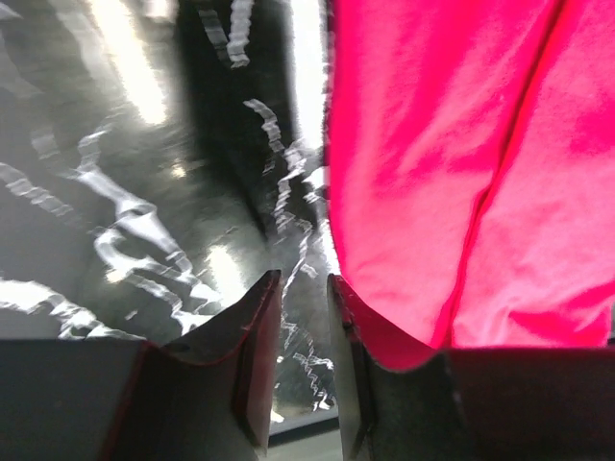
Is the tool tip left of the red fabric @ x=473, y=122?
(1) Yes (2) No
1
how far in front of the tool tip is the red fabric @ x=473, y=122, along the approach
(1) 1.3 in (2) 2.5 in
1
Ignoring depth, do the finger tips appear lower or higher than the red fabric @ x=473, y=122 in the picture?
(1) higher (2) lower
2
